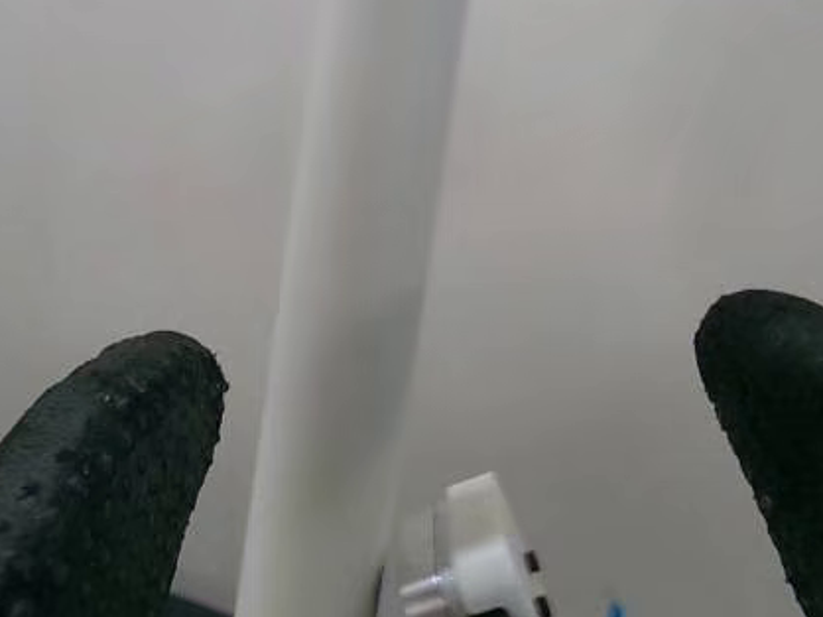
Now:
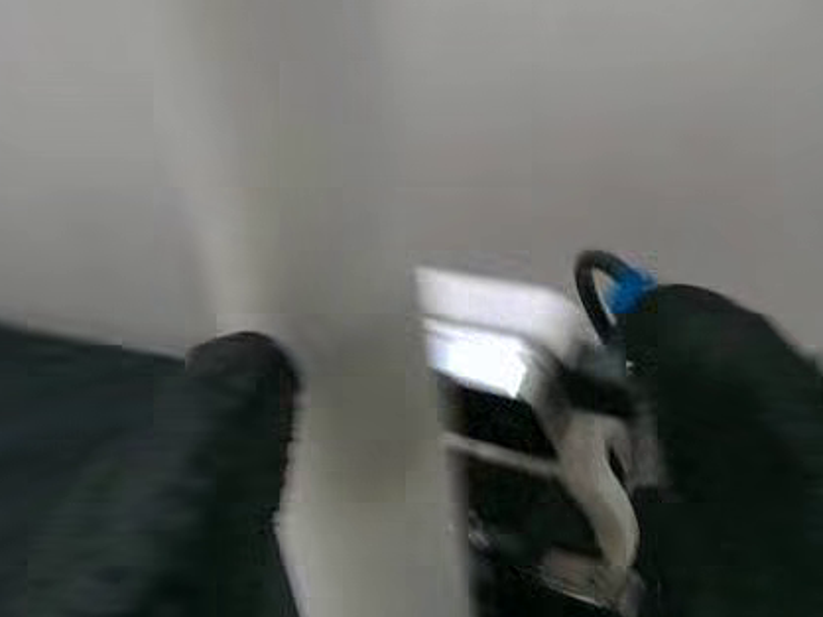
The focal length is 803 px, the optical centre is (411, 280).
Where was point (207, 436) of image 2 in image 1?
on the gripper
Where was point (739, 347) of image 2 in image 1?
on the gripper
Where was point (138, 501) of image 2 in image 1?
on the gripper
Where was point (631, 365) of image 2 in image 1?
on the gripper
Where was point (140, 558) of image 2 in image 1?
on the gripper
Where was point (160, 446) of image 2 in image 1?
on the gripper
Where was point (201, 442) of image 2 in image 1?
on the gripper
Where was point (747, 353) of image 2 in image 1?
on the gripper
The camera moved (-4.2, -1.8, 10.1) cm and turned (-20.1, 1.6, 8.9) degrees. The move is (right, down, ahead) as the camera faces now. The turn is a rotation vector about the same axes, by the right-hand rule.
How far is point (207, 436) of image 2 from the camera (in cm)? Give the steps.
In image 1: it moves with the camera, so can't triangulate
Depth by eye ≈ 7.1 cm
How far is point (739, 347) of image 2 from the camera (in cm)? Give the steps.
In image 1: it moves with the camera, so can't triangulate
Depth by eye ≈ 8.0 cm
